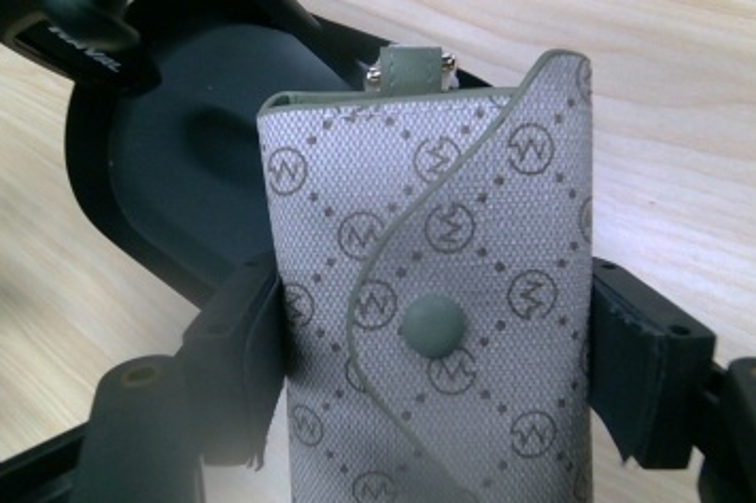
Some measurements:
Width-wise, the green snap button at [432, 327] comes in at 1.0 cm.
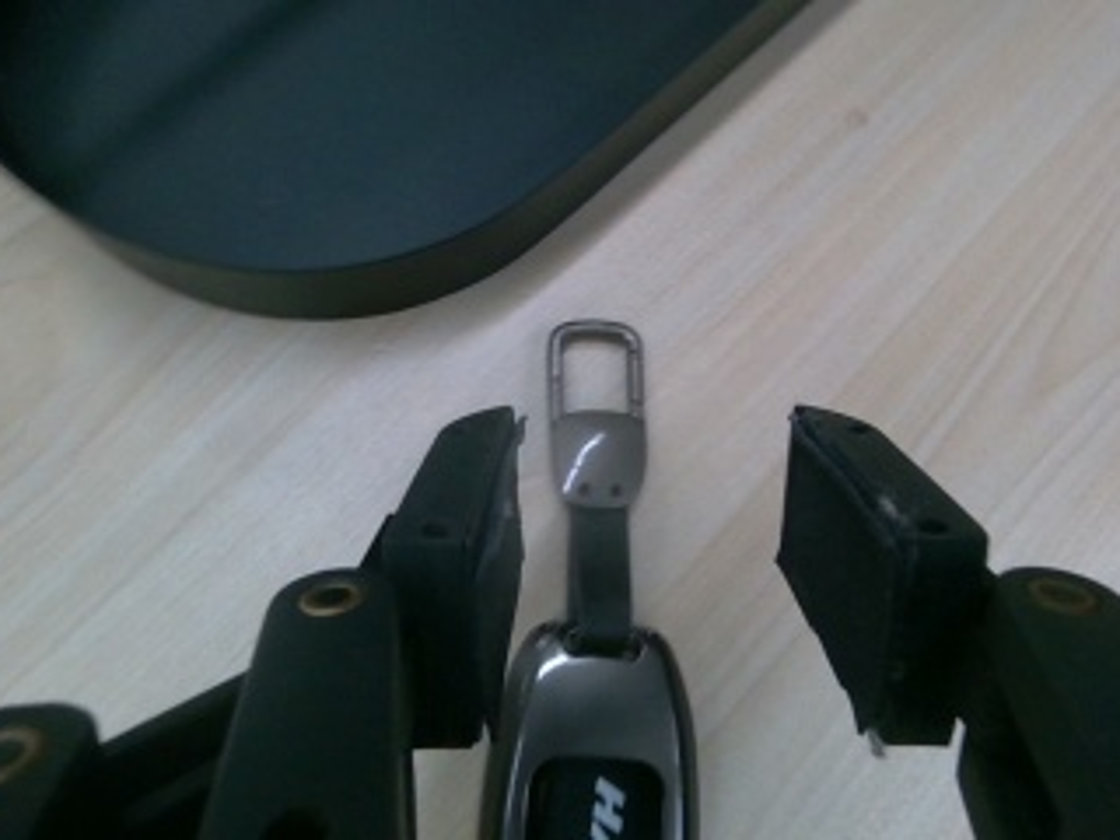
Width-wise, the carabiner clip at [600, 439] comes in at 2.0 cm.
